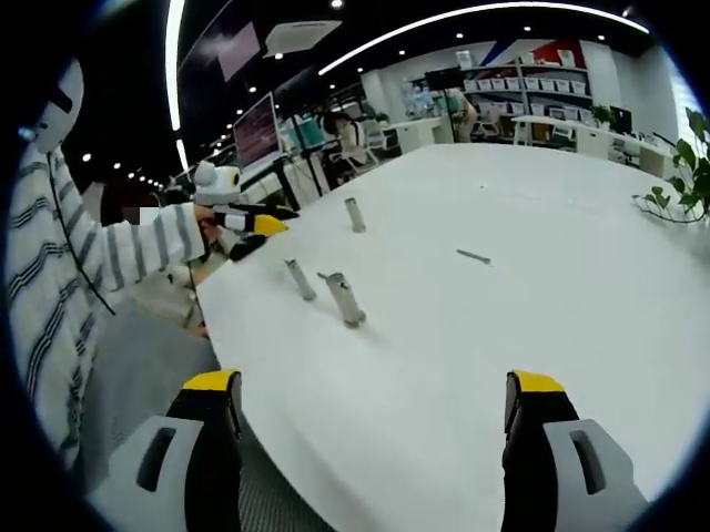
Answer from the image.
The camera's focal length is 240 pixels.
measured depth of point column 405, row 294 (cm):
28
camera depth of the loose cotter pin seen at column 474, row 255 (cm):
30
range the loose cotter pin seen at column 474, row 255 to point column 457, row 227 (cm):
8
